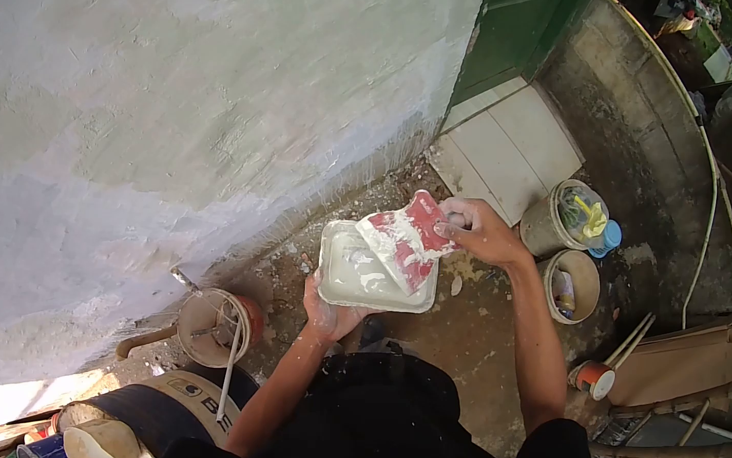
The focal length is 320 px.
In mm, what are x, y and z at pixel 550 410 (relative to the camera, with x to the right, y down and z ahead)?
(257, 231, 315)

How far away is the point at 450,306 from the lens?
1475 mm

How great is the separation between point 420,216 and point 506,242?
0.12m

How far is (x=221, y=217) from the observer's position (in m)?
0.89

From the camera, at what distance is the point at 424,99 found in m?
1.06

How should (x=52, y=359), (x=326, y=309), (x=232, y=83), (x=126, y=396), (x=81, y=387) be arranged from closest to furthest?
(x=326, y=309), (x=232, y=83), (x=126, y=396), (x=52, y=359), (x=81, y=387)

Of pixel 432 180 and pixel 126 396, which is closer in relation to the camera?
pixel 126 396

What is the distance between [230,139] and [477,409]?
1.57m

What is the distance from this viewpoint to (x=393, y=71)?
78.4cm

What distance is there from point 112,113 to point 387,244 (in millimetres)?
473

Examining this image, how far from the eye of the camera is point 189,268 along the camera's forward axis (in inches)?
40.57

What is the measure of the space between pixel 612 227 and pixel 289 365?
1.79m

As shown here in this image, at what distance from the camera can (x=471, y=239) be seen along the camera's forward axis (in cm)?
37.7

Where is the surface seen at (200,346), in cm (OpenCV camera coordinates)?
(-70.5, 50.0, 114.4)

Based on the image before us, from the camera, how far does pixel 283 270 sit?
1.50 meters

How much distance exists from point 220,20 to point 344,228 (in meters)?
0.38

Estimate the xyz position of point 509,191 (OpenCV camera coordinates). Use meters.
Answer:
(0.772, -0.209, 1.565)

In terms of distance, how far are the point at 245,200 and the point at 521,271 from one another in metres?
0.80

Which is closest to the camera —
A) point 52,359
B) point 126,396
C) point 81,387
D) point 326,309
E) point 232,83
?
point 326,309

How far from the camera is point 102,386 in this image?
1288 millimetres

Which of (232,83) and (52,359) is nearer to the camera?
(232,83)

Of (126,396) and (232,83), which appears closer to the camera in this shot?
(232,83)

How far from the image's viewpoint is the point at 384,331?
1.40 meters
